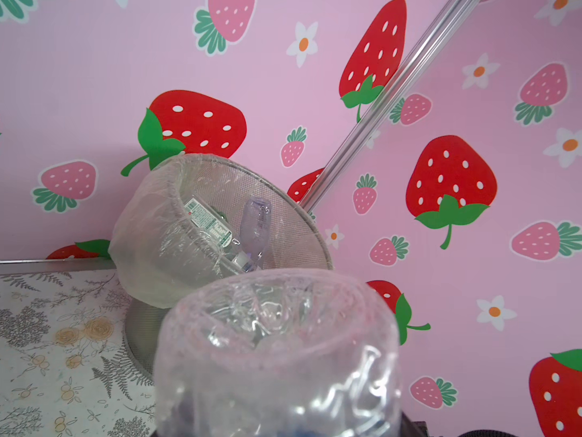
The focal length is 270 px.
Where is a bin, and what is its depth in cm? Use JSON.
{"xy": [164, 246], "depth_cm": 26.7}
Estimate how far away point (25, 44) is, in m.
0.28
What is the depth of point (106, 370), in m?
0.40
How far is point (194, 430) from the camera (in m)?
0.06
